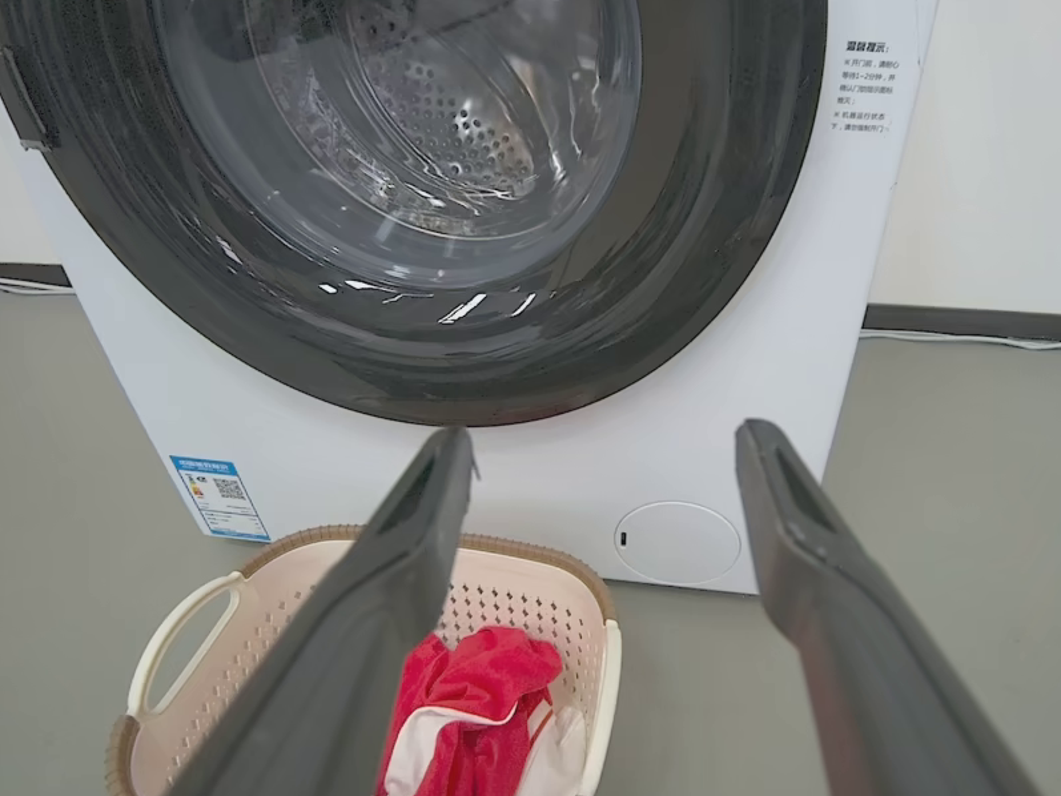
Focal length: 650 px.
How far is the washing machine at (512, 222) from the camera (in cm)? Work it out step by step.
True span ≈ 62.6 cm
Edges: (44, 222), (883, 222)
Span in the image = 883 - 44 = 839 px
Depth = focal length × true span / span in the image = 650 × 62.6 / 839 = 48.5 cm
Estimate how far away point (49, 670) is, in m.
0.617
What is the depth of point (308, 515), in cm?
67.5
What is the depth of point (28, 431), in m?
0.960
